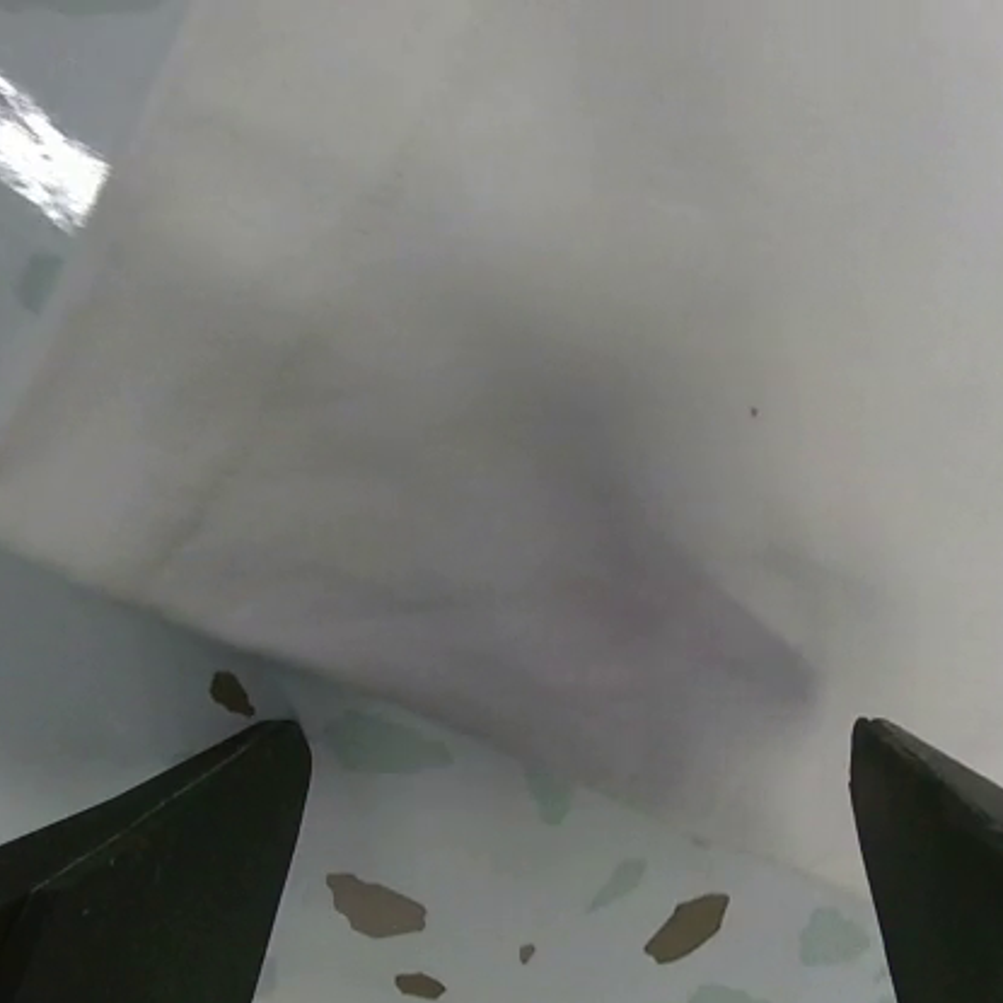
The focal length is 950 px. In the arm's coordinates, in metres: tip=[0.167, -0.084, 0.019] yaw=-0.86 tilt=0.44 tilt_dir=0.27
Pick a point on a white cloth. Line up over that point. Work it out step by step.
White cloth: at (653, 387)
Spot straight below the gripper: (561, 703)
Gap right in the picture ~ 0.014 m
Gap up in the picture ~ 0.054 m
Picture right, in the arm's axes = (cos(yaw), sin(yaw)) = (cos(-0.86), sin(-0.86)) = (0.652, -0.758)
Picture up, in the arm's axes = (-sin(yaw), cos(yaw)) = (0.758, 0.652)
Move = gap right * picture right + gap up * picture up = 0.014 * (0.652, -0.758) + 0.054 * (0.758, 0.652) = (0.050, 0.025) m
Goal = tip + move = (0.167, -0.084) + (0.050, 0.025) = (0.217, -0.059) m
Length of the move = sqrt(0.050**2 + 0.025**2) = 0.056 m
Lined up before moving (within 0.02 m)? 0.056 >= 0.02, so no
